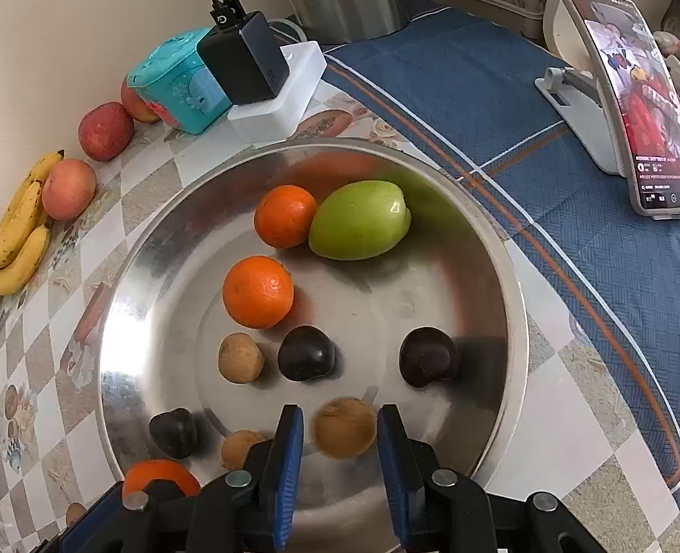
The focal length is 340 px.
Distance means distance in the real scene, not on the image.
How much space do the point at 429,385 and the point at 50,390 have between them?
0.321 m

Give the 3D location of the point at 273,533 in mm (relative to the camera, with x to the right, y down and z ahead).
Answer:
(-15, 57, 58)

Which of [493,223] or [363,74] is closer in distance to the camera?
[493,223]

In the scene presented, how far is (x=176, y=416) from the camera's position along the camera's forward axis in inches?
5.95

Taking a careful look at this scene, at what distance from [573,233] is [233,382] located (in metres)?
0.210

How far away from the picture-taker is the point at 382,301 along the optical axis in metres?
0.169

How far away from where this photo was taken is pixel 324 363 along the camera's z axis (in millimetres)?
147

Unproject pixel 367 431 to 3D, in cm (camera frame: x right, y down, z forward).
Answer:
(1.0, 5.4, 10.9)

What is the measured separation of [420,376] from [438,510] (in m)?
0.075

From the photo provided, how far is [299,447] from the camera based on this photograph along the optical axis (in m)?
0.098

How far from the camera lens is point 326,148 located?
0.182 m

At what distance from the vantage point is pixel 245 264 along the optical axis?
0.525 ft

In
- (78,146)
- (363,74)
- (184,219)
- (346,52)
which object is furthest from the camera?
(78,146)

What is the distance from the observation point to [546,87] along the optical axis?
20.6cm

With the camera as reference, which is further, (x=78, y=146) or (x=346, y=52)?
(x=78, y=146)

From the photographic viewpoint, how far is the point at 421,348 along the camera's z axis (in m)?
0.137

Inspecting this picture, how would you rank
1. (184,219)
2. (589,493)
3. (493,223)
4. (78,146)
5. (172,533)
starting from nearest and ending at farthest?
(172,533)
(589,493)
(493,223)
(184,219)
(78,146)

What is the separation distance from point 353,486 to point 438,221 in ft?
0.433

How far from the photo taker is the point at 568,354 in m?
0.133

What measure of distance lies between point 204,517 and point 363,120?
24.7 centimetres

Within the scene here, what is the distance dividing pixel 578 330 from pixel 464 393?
2.73 inches

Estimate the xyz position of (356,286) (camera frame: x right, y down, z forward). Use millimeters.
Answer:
(8, 5, 177)

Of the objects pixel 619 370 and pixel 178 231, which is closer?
pixel 619 370
